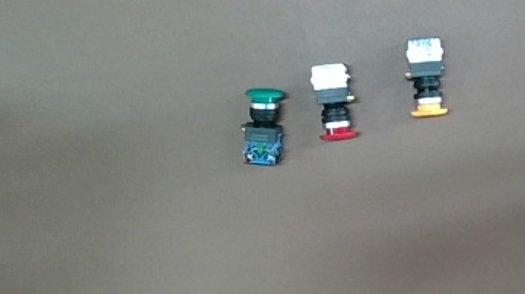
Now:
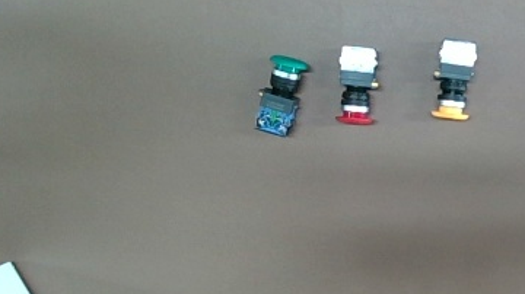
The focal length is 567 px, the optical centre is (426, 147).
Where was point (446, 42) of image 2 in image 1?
[410, 43]
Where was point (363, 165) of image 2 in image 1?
[357, 177]
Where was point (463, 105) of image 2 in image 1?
[439, 100]
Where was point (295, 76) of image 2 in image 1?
[273, 105]
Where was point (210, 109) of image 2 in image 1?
[200, 154]
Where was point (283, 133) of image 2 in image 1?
[273, 162]
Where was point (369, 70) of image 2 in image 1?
[342, 85]
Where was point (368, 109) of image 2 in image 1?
[349, 123]
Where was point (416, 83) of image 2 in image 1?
[391, 88]
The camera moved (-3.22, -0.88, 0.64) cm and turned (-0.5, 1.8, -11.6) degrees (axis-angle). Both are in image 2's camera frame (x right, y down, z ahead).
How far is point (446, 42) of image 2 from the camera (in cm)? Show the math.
Same point in image 1: (410, 43)
Lens distortion: small
With the camera's turn undone = (410, 43) rotated by (0.5, -1.8, 11.6) degrees = (414, 35)
Parallax in x = 414 - 446 = -32 px
Pixels from centre = 414 - 426 = -12 px
Depth = (focal length * move right - pixels from centre * move ahead) / parallax = (567 * (-3.22) - (-12) * 0.64) / (-32) = (-1825.74 - (-7.68)) / (-32) = -1818.06 / (-32) = 56.8 cm
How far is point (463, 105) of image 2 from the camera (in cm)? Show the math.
Same point in image 1: (439, 100)
Lens distortion: small
With the camera's turn undone = (439, 100) rotated by (0.5, -1.8, 11.6) degrees = (431, 97)
Parallax in x = 431 - 463 = -32 px
Pixels from centre = 431 - 426 = 5 px
Depth = (focal length * move right - pixels from centre * move ahead) / parallax = (567 * (-3.22) - 5 * 0.64) / (-32) = (-1825.74 - 3.2) / (-32) = -1828.94 / (-32) = 57.2 cm
